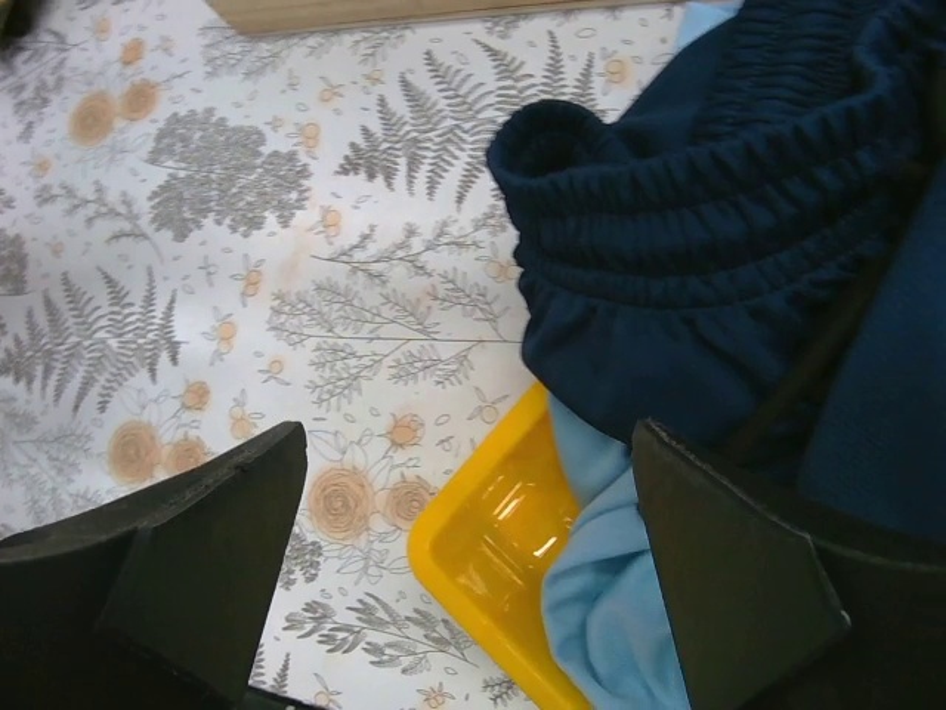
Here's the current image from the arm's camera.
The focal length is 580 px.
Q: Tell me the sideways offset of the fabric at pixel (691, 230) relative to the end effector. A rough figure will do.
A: Right: 2 in.
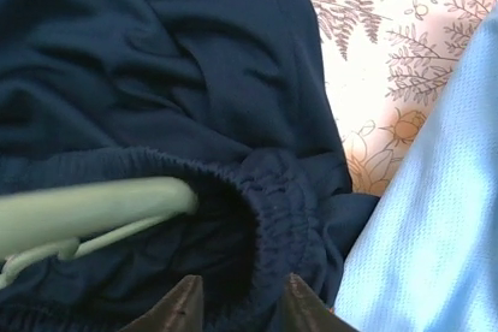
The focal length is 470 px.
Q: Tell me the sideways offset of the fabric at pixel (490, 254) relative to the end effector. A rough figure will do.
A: Right: 4 in.
